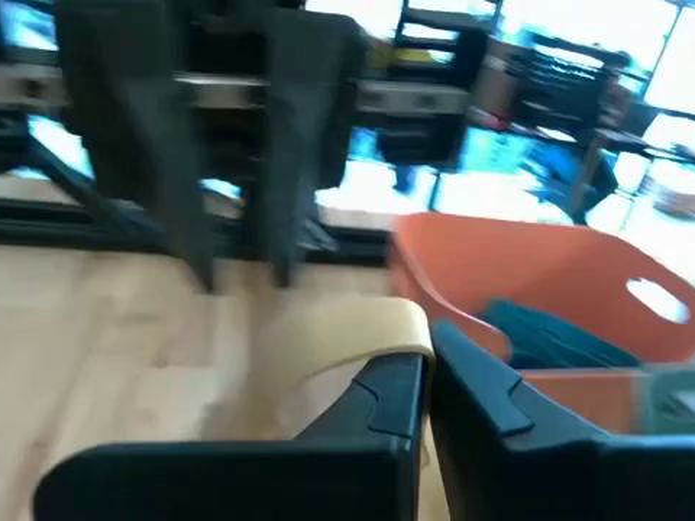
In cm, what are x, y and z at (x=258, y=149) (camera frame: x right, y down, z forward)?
(-3.2, -4.1, 17.6)

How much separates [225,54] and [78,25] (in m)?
0.041

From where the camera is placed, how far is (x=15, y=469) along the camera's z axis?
293 millimetres

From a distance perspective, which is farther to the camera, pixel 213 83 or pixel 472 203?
pixel 472 203

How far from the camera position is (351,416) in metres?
0.063

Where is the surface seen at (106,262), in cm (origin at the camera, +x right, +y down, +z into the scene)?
(-24.8, 0.2, 50.5)

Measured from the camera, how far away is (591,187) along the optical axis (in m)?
2.865

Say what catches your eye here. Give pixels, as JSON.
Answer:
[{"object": "tan band", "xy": [378, 336]}]

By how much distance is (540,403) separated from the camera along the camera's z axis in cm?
6.5

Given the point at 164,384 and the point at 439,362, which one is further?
the point at 164,384

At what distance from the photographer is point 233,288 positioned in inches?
19.70

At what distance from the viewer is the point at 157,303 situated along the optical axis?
457 millimetres

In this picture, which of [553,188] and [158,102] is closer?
[158,102]

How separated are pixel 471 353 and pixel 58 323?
1.384 feet

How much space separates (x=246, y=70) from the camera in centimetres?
15.3

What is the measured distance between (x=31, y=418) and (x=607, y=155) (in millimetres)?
3175

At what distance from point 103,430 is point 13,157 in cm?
22.9

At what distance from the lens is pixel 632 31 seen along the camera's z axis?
2938mm
